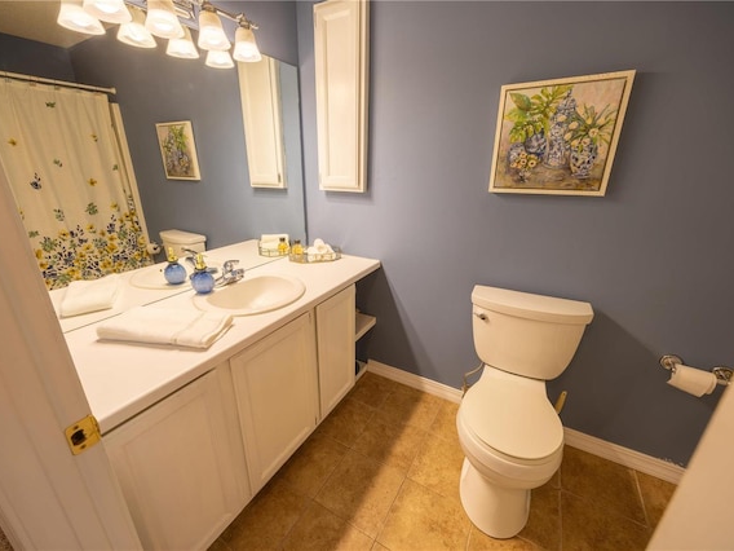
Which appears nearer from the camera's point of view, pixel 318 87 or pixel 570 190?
pixel 570 190

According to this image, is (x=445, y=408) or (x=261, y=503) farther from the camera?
(x=445, y=408)

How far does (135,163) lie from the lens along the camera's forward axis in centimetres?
104

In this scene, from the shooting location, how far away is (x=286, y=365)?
47.5 inches

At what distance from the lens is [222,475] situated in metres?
1.00

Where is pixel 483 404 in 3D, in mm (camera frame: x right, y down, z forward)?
(468, 520, 1260)

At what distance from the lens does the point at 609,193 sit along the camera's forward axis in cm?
124

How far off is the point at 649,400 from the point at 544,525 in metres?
0.71

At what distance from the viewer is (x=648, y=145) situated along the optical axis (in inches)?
45.5

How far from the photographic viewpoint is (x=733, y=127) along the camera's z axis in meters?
1.05

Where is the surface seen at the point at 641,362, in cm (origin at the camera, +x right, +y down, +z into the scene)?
(118, 38, 137)

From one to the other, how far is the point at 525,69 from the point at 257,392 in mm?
1616

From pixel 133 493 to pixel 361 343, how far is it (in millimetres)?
1450

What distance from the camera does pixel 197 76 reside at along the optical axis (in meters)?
1.27

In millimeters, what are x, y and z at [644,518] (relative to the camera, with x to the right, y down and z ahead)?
(1128, 991, 1302)

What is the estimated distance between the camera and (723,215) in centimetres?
112

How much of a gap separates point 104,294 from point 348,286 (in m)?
0.97

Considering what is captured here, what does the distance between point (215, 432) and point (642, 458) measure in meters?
1.88

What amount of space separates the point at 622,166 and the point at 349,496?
1.72m

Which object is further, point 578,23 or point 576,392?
point 576,392

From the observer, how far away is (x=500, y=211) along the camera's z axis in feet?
4.72
